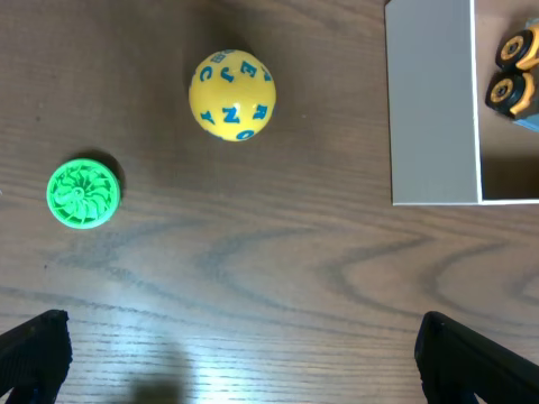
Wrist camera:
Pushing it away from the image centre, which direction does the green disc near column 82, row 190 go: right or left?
Left
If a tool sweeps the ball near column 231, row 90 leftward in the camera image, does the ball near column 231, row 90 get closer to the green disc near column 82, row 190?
Yes
